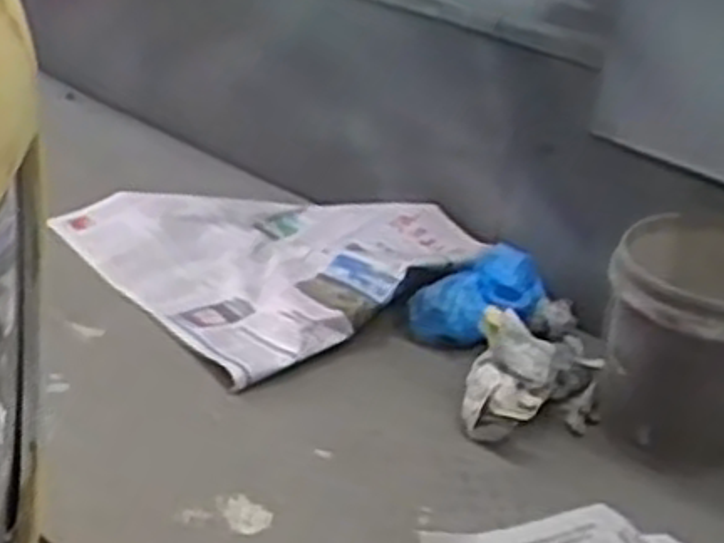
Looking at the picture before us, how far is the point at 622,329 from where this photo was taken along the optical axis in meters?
1.571

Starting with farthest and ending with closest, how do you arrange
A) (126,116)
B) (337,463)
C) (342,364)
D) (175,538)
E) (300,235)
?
(126,116) > (300,235) > (342,364) > (337,463) > (175,538)

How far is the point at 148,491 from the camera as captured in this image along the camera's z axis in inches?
54.57

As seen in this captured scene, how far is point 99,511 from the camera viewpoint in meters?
1.322

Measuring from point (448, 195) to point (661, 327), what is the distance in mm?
910

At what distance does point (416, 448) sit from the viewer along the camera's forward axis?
1.556 metres

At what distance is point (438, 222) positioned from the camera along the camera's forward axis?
210.6cm

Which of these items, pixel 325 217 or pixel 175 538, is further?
pixel 325 217

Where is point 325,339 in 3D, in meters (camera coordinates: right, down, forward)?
(-0.056, 0.106, 1.763)

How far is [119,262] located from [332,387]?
0.513m

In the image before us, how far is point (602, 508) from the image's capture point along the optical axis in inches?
58.17

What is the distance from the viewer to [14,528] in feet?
2.116

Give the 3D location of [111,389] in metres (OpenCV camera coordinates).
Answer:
(-0.355, 0.168, 1.599)

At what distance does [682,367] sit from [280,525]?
0.616 meters

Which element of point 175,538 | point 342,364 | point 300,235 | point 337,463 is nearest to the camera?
point 175,538

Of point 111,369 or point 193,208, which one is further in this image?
point 193,208

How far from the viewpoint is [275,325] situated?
70.77 inches

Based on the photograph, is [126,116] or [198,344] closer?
[198,344]

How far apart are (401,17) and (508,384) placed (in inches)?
33.24

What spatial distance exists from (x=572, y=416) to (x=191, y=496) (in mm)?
617

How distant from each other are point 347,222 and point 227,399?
20.97 inches

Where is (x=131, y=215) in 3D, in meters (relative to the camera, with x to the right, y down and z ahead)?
(-0.427, -0.104, 2.091)

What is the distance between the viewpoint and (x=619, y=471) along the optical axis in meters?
1.571
